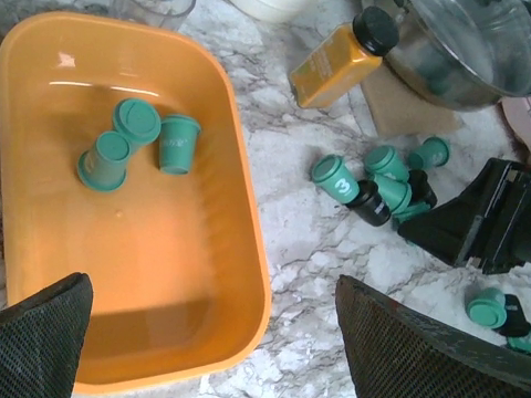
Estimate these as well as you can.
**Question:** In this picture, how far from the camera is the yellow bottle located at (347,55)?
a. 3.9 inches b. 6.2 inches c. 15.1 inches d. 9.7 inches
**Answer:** c.

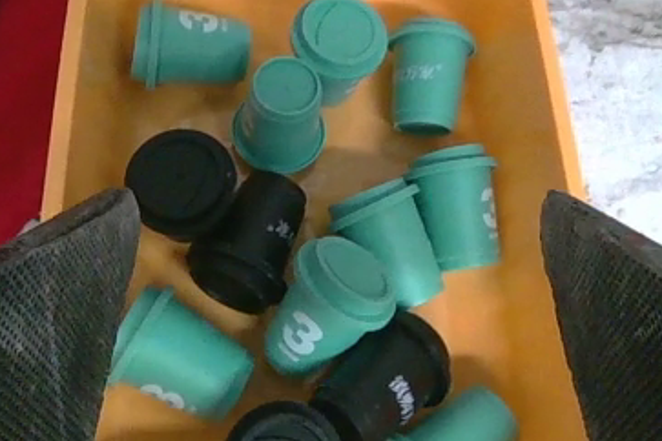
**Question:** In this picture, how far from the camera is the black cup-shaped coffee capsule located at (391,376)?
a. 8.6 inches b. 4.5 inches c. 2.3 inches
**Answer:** a.

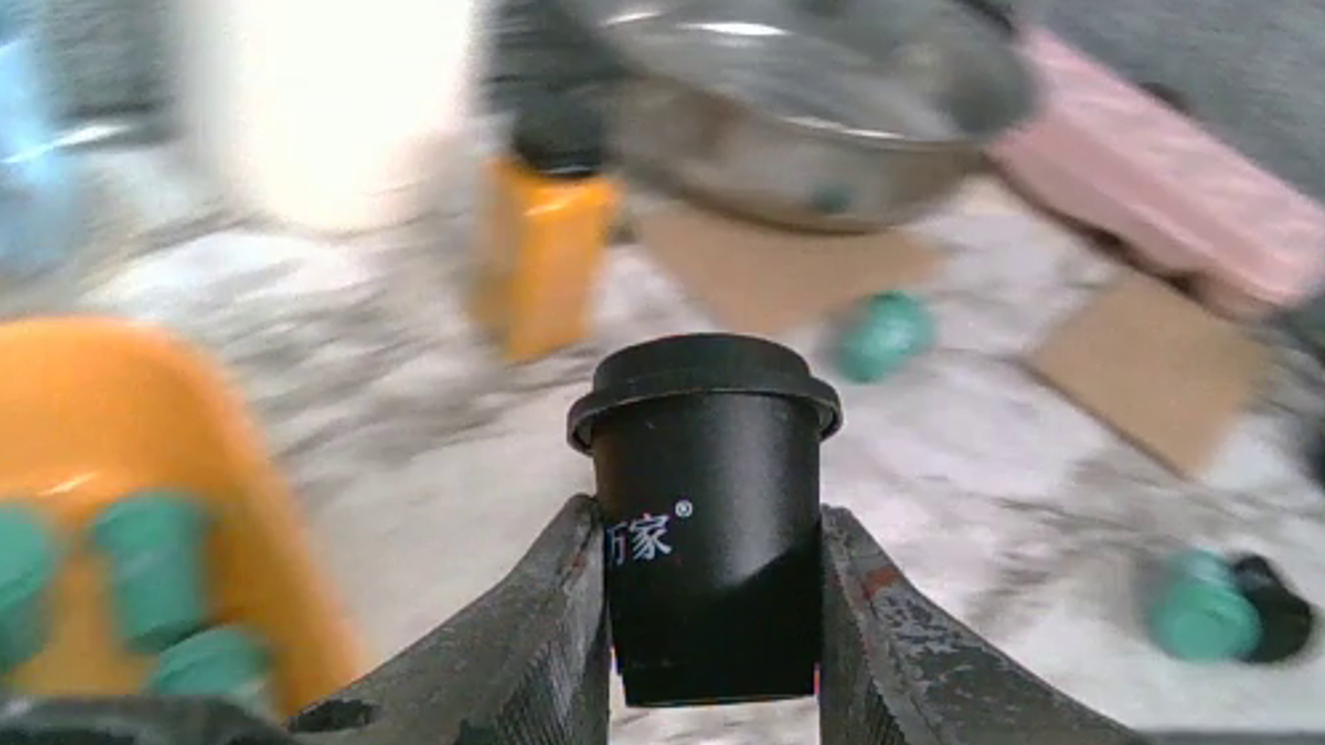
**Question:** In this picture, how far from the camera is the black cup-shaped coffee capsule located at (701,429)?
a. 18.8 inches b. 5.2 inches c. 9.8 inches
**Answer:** b.

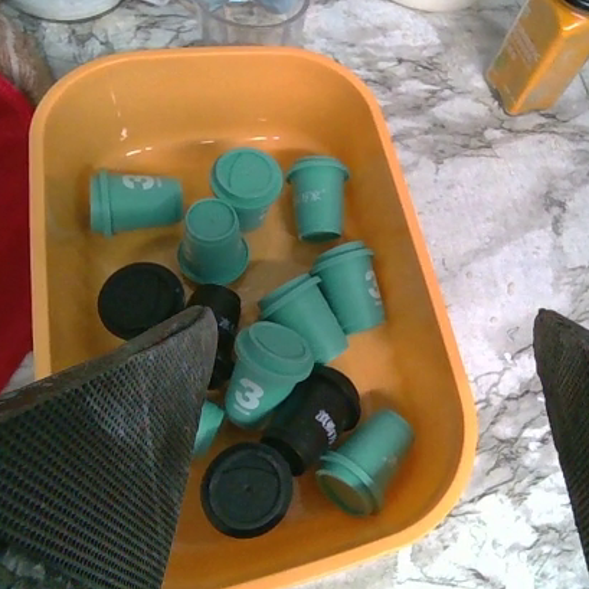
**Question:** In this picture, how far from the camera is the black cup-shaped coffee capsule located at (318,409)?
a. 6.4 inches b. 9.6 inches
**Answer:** b.

